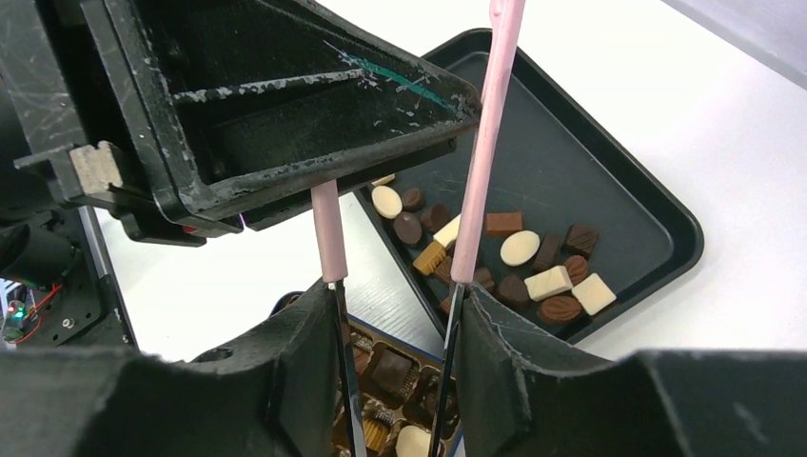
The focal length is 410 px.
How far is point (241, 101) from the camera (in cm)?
9.7
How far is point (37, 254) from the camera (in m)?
0.432
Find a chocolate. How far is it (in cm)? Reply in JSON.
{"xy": [550, 245], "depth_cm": 36.8}
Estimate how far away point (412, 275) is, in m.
0.378
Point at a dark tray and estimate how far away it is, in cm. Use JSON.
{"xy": [567, 178], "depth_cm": 41.2}
